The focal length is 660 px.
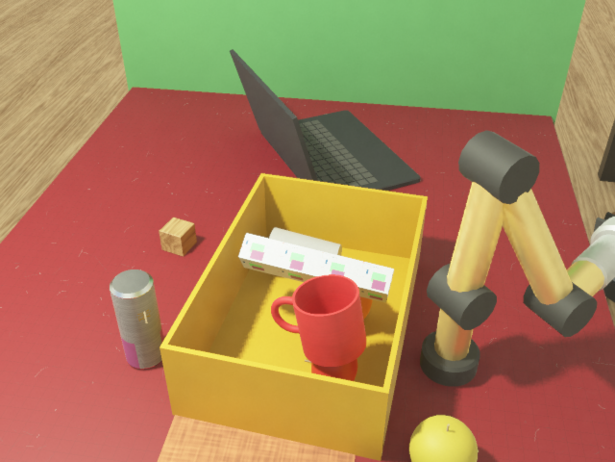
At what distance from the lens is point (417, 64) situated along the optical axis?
1.44 metres

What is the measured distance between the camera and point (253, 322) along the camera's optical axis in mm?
946

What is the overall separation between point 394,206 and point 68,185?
24.40 inches

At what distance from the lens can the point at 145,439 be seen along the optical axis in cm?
79.4

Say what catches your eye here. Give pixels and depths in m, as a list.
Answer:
- laptop [326,141]: 1.343 m
- can [137,318]: 0.822 m

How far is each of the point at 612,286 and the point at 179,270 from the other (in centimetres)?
165.4

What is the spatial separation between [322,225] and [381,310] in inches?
7.06

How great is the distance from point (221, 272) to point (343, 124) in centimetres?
60.1

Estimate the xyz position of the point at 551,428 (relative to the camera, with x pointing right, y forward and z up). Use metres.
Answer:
(0.296, 0.807, -0.240)

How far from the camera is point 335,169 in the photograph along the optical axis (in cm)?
125.5

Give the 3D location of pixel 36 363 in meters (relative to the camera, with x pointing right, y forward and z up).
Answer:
(-0.363, 0.889, -0.177)

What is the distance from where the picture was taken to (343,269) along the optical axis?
85.4 cm

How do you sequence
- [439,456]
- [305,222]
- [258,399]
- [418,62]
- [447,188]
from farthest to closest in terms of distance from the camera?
[418,62] > [447,188] > [305,222] > [258,399] > [439,456]

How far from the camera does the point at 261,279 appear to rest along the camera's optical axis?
1020mm

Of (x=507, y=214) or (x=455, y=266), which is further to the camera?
(x=455, y=266)

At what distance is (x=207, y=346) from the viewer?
2.929ft

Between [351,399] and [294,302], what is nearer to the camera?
[351,399]

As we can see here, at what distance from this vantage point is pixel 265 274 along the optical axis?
102.9 centimetres
